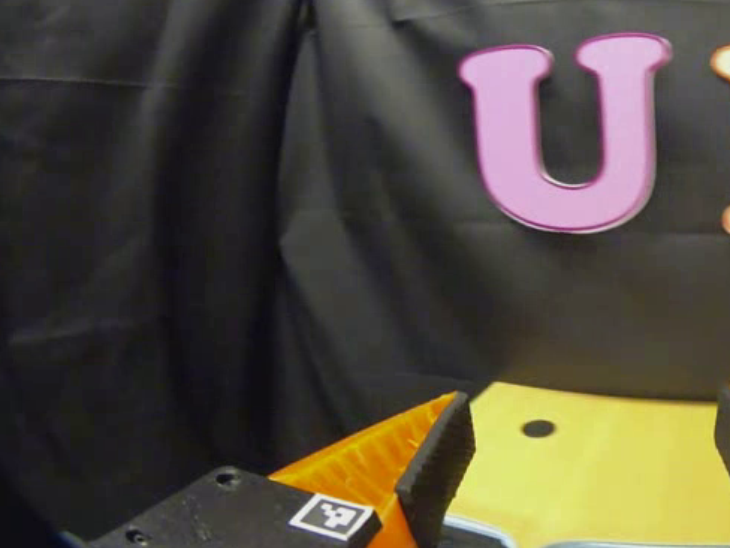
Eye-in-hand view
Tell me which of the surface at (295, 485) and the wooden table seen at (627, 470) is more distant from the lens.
wooden table seen at (627, 470)
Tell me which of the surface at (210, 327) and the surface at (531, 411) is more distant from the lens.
surface at (210, 327)
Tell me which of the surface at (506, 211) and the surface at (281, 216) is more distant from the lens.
surface at (281, 216)
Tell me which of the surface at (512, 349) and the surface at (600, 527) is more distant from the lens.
surface at (512, 349)
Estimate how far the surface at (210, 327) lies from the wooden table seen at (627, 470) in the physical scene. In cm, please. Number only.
73.0
